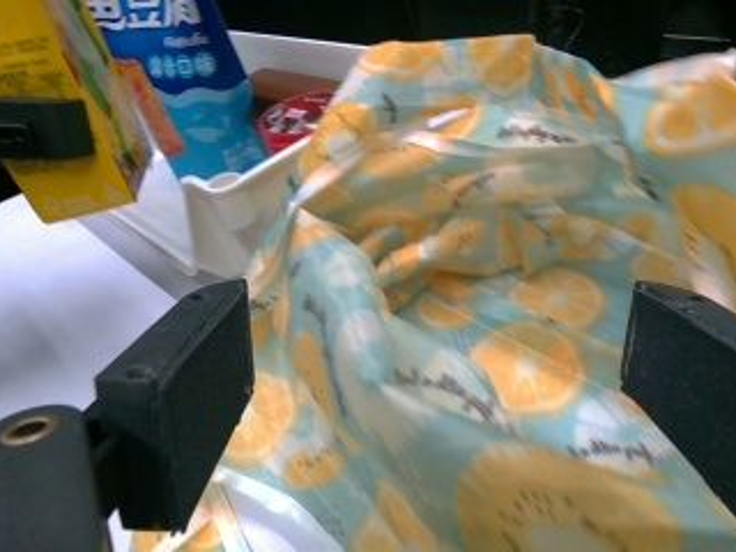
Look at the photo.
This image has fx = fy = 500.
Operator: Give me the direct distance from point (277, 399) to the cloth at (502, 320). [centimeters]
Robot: Around 11.5cm
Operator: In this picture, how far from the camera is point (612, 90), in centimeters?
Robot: Around 14.6cm
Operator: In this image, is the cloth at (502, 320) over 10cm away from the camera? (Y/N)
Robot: Y
